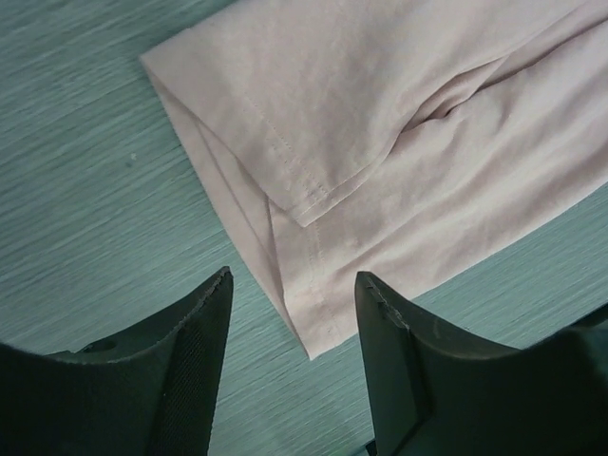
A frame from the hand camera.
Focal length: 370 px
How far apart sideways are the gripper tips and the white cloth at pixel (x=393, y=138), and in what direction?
right 5.1 centimetres
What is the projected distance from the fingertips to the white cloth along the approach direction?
8.2 centimetres
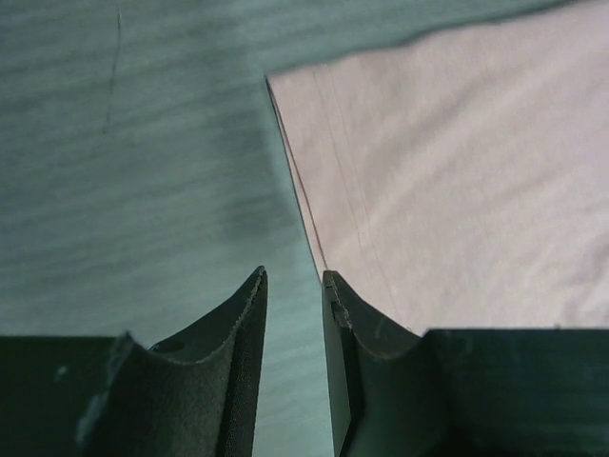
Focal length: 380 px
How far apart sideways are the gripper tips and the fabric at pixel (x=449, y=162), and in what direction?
right 7.4 centimetres
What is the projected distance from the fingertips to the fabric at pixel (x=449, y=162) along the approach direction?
5.9 centimetres
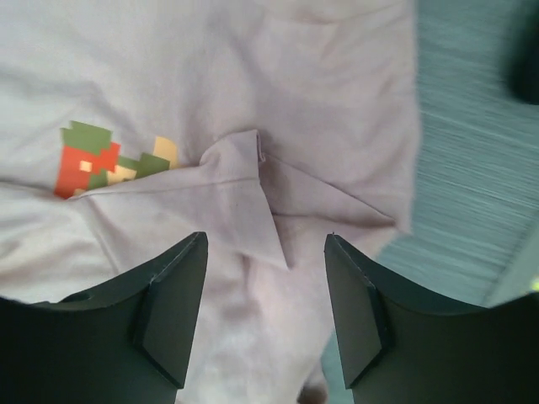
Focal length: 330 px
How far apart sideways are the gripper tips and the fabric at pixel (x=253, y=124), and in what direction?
left 0.9 centimetres
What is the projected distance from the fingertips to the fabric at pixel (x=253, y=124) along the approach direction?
9.3 centimetres
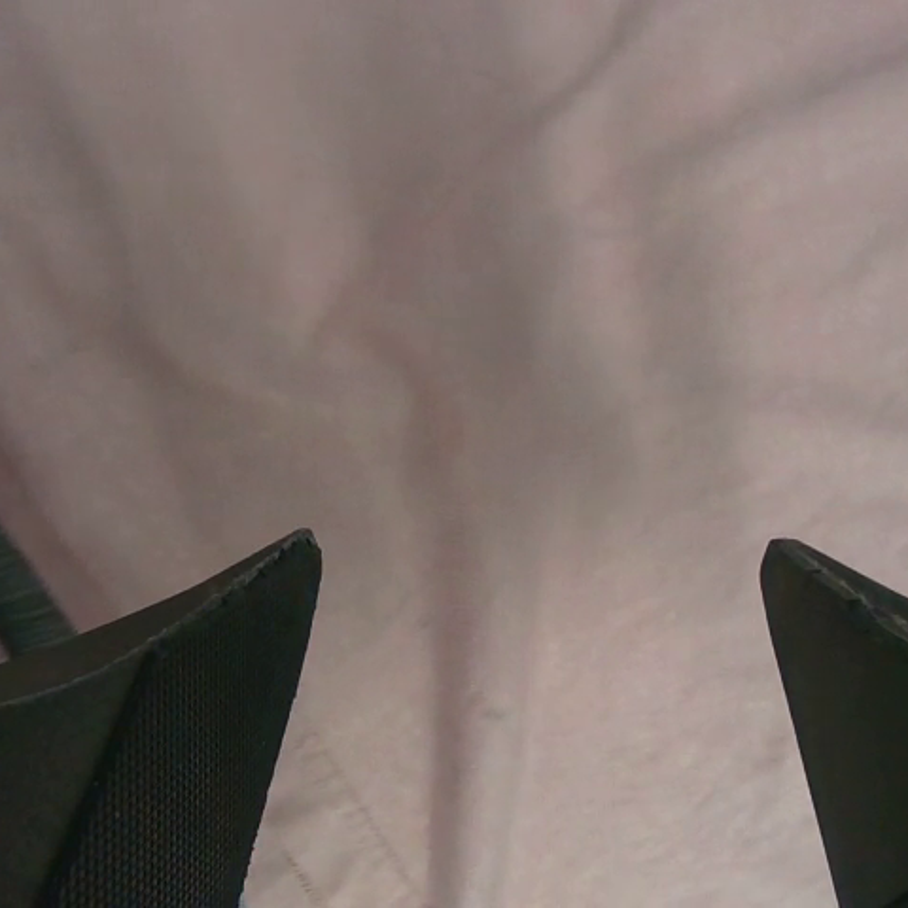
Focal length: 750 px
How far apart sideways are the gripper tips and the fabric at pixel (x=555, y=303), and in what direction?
right 0.2 centimetres
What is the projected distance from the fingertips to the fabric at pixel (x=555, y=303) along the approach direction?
6.3 centimetres
